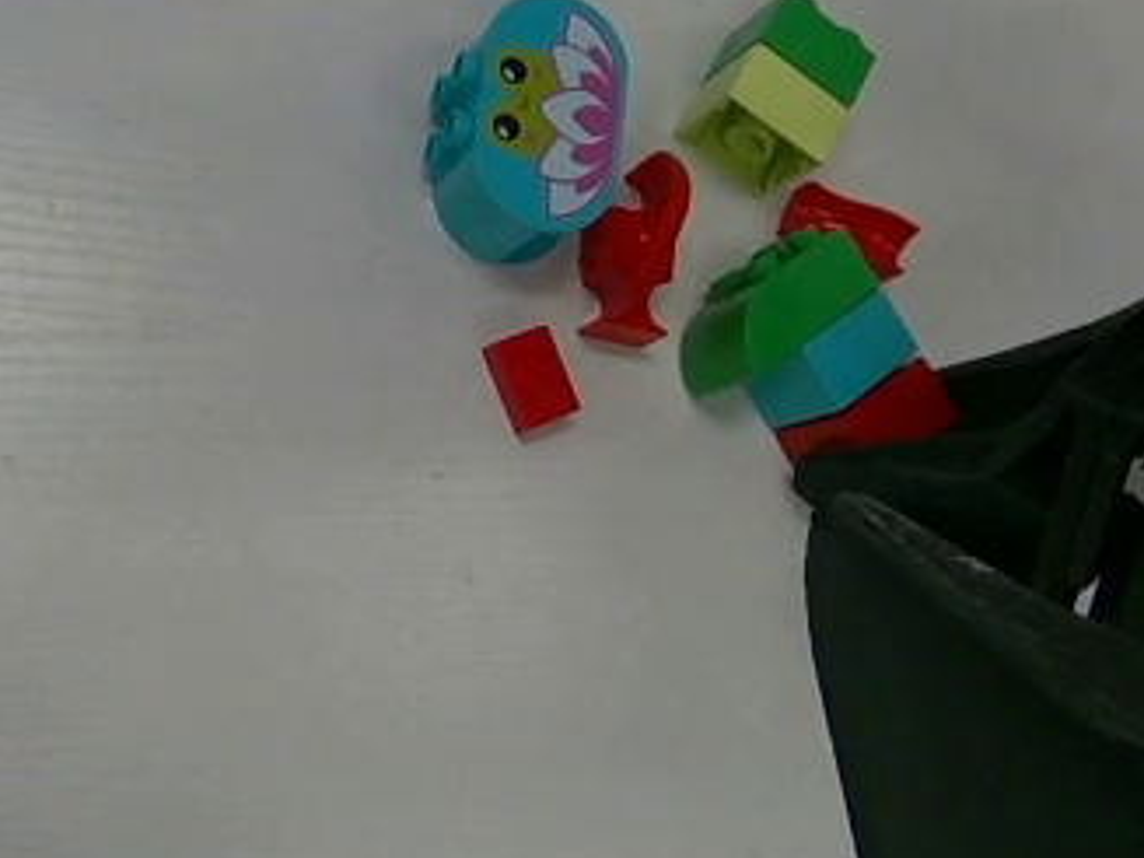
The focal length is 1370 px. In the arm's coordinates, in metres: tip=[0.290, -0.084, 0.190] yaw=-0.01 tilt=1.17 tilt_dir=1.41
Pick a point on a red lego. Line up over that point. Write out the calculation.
Red lego: at (627, 253)
Where the gripper would land: (152, 624)
Offset right in the image ≈ 0.111 m
Offset up in the image ≈ 0.094 m
Image right, in the arm's axes = (cos(yaw), sin(yaw)) = (cos(-0.01), sin(-0.01)) = (1.000, -0.010)
Image up, in the arm's axes = (-sin(yaw), cos(yaw)) = (0.010, 1.000)
Move = offset right × image right + offset up × image up = 0.111 × (1.000, -0.010) + 0.094 × (0.010, 1.000) = (0.112, 0.093) m
Target = tip + move = (0.290, -0.084) + (0.112, 0.093) = (0.402, 0.009) m
Length of the move = √(0.112² + 0.093²) = 0.146 m
Already lined up (within 0.02 m)? 0.146 ≥ 0.02, so no
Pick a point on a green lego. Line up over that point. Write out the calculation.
Green lego: at (813, 274)
Where the gripper would land: (152, 624)
Offset right in the image ≈ 0.155 m
Offset up in the image ≈ 0.089 m
Image right, in the arm's axes = (cos(yaw), sin(yaw)) = (cos(-0.01), sin(-0.01)) = (1.000, -0.010)
Image up, in the arm's axes = (-sin(yaw), cos(yaw)) = (0.010, 1.000)
Move = offset right × image right + offset up × image up = 0.155 × (1.000, -0.010) + 0.089 × (0.010, 1.000) = (0.156, 0.087) m
Target = tip + move = (0.290, -0.084) + (0.156, 0.087) = (0.446, 0.003) m
Length of the move = √(0.156² + 0.087²) = 0.179 m
Already lined up (within 0.02 m)? 0.179 ≥ 0.02, so no
